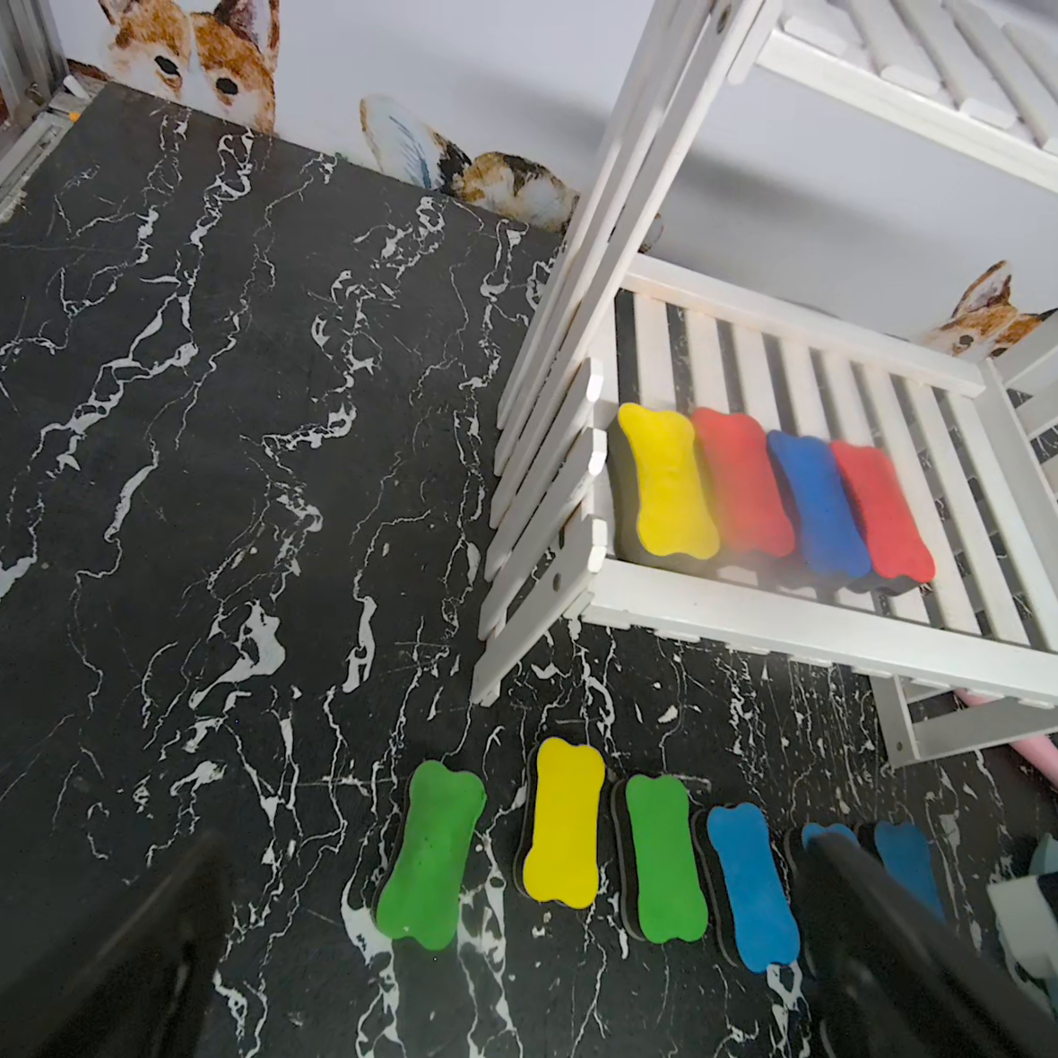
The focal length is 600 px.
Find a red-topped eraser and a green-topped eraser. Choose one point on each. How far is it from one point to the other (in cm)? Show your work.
Red-topped eraser: at (749, 513), depth ≈ 25.4 cm
Green-topped eraser: at (444, 801), depth ≈ 29.4 cm
Difference in the image plane ≈ 18.7 cm
Depth difference = 29.4 - 25.4 = 4.0 cm
Straight-line distance = √(difference in the image plane² + depth difference²) = √(18.7² + 4.0²) = 19.1 cm
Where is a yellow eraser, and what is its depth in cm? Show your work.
Pixel: (558, 871)
Opposite edges: (533, 818), (597, 828)
Size in pixels = √((597 - 533)² + (828 - 818)²) = 65 px
Physical size ≈ 3.5 cm
Distance from the camera = focal length × physical size / size in pixels = 600 × 3.5 / 65 = 32.3 cm
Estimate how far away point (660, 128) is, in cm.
20.6
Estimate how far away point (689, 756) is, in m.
0.361
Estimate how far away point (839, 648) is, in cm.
24.7
